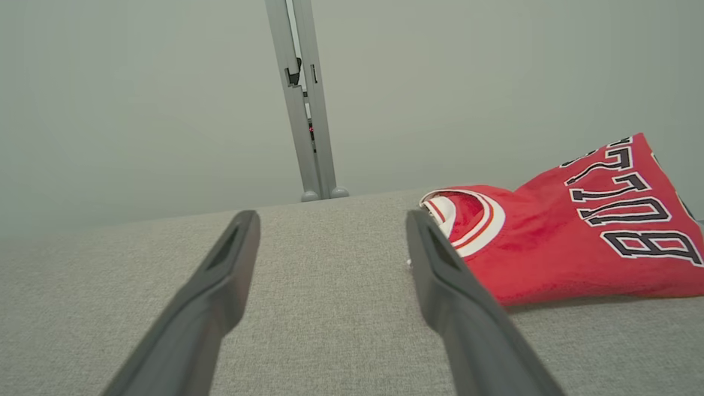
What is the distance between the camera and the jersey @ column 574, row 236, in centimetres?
About 29.6 centimetres.
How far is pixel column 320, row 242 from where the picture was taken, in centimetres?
Depth: 37.7 centimetres.
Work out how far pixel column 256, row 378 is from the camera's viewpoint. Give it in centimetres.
Depth: 24.1 centimetres.
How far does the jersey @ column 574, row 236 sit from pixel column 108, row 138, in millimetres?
I'd say 809 millimetres.
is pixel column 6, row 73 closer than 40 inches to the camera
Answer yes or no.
yes
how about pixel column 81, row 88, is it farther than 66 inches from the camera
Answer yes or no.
no
